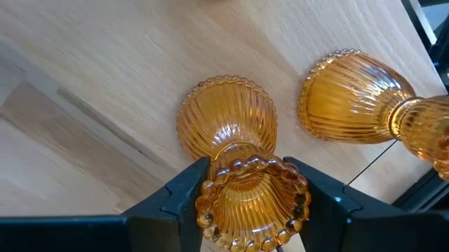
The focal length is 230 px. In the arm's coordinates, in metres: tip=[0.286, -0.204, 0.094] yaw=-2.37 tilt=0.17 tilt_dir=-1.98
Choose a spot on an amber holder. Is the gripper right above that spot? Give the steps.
Amber holder: pixel (231, 133)
Where the gripper would land: (249, 165)
Offset right in the image ≈ -0.006 m
Offset up in the image ≈ 0.011 m
Image right, in the arm's axes = (cos(yaw), sin(yaw)) = (cos(-2.37), sin(-2.37)) = (-0.717, -0.697)
Image up, in the arm's axes = (-sin(yaw), cos(yaw)) = (0.697, -0.717)
Move = offset right × image right + offset up × image up = -0.006 × (-0.717, -0.697) + 0.011 × (0.697, -0.717) = (0.012, -0.004) m
New position = tip + move = (0.286, -0.204) + (0.012, -0.004) = (0.298, -0.208) m
Distance to move = √(0.012² + (-0.004)²) = 0.013 m
Lined up (within 0.02 m)? 0.013 < 0.02, so yes
